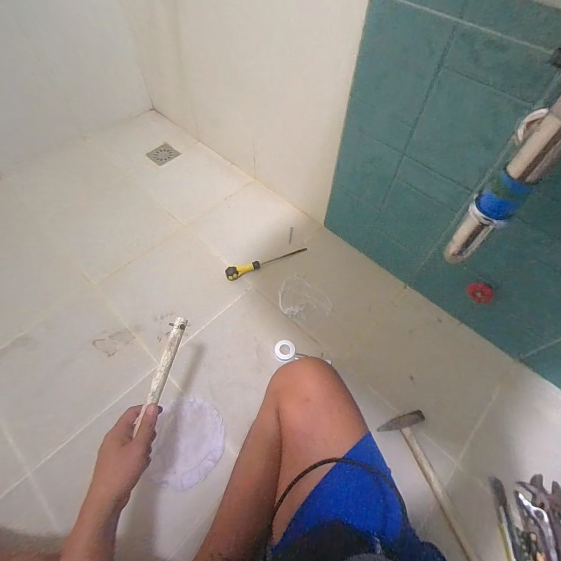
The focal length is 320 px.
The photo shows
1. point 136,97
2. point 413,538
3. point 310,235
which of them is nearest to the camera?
point 413,538

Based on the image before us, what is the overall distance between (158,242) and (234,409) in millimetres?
568

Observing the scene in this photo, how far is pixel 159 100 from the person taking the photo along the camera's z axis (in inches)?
50.64

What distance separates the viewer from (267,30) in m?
0.851

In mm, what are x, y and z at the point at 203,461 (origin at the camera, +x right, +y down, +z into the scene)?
(-159, 373, 650)

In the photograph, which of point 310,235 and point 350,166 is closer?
point 350,166

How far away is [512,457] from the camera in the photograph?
0.668m

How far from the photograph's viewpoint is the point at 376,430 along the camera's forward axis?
690 millimetres

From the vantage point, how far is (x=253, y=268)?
2.928 ft

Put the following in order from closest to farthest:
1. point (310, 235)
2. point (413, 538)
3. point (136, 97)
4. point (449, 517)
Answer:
point (413, 538), point (449, 517), point (310, 235), point (136, 97)

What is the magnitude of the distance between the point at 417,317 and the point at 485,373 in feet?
0.649

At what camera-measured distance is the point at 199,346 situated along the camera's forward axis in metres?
0.792

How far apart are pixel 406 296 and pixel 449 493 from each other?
17.61 inches

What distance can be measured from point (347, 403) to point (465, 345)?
427mm

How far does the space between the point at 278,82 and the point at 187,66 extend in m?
0.304

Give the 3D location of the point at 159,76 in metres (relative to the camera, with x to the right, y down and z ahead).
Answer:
(-0.451, -0.761, 1.181)

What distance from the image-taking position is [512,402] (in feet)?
2.396

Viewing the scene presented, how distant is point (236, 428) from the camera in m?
0.689

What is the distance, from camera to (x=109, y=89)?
117.9 centimetres

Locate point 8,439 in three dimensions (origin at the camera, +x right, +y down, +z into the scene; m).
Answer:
(-0.695, 0.407, 0.808)

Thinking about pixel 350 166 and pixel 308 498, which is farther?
pixel 350 166

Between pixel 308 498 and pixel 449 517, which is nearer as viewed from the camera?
pixel 308 498

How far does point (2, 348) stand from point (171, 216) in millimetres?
566
